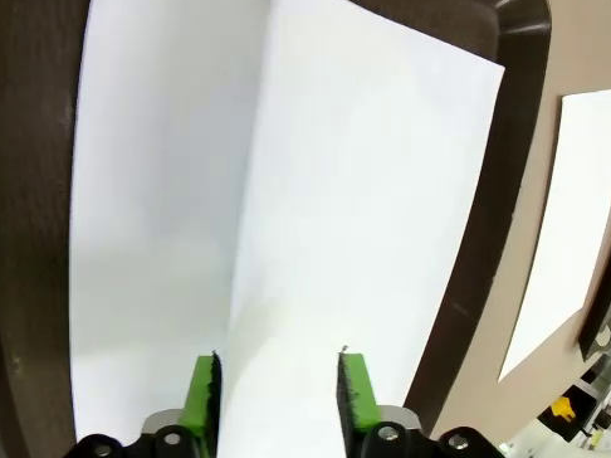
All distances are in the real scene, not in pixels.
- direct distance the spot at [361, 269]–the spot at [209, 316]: 0.086 m
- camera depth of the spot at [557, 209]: 0.374 m
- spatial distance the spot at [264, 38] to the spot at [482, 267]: 0.196 m
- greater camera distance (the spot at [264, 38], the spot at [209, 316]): The spot at [209, 316]
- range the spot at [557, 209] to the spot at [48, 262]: 0.399 m
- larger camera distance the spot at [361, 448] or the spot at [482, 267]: The spot at [482, 267]
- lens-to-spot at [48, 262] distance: 0.141 m
